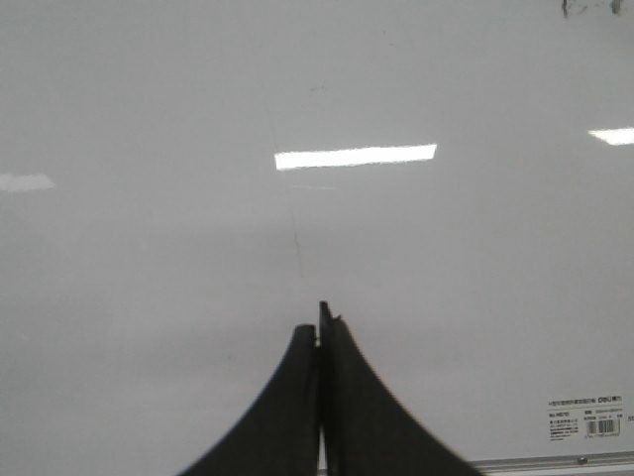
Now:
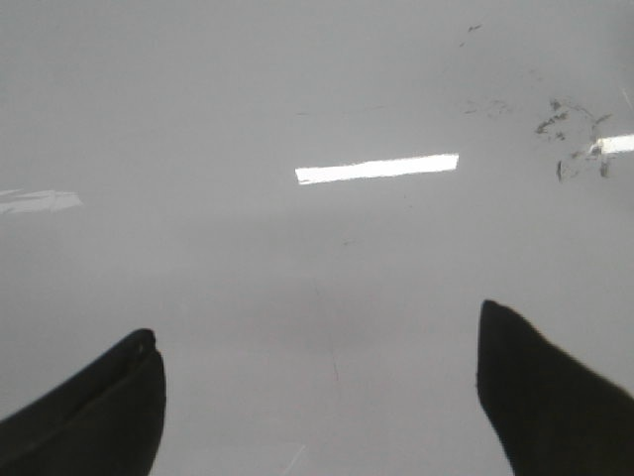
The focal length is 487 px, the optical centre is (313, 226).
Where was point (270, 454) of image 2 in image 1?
[217, 345]
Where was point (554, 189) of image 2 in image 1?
[558, 29]
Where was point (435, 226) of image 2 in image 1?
[419, 71]
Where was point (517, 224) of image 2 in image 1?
[515, 70]
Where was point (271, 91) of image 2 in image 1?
out of view
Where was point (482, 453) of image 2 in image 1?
[467, 343]
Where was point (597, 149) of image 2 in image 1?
out of view
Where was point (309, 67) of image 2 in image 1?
out of view
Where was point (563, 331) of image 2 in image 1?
[563, 198]
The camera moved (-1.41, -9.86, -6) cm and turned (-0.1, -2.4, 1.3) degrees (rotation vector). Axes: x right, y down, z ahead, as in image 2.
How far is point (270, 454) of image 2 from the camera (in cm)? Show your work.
Match in image 1: (217, 345)
Lens distortion: small
Without the rotation = (217, 345) rotated by (0.1, 2.4, -1.3) degrees = (241, 345)
Disparity in y = 345 - 454 = -109 px
Pixels from centre = 345 - 226 = 119 px
Depth = (focal length × move down - pixels from centre × move ahead) / disparity = (487 × (-9.86) - 119 × (-6)) / (-109) = (-4801.82 - (-714)) / (-109) = -4087.82 / (-109) = 37.5 cm
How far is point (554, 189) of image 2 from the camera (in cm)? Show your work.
Match in image 1: (558, 29)
Lens distortion: small
Without the rotation = (558, 29) rotated by (0.1, 2.4, -1.3) degrees = (580, 18)
Disparity in y = 18 - 189 = -171 px
Pixels from centre = 18 - 226 = -208 px
Depth = (focal length × move down - pixels from centre × move ahead) / disparity = (487 × (-9.86) - (-208) × (-6)) / (-171) = (-4801.82 - 1248) / (-171) = -6049.82 / (-171) = 35.4 cm
